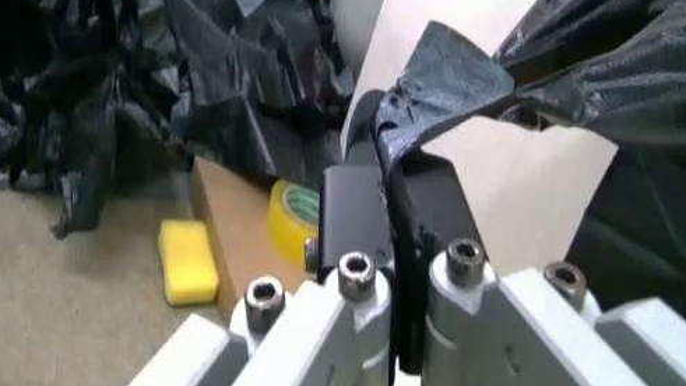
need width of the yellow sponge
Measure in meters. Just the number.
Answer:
0.074
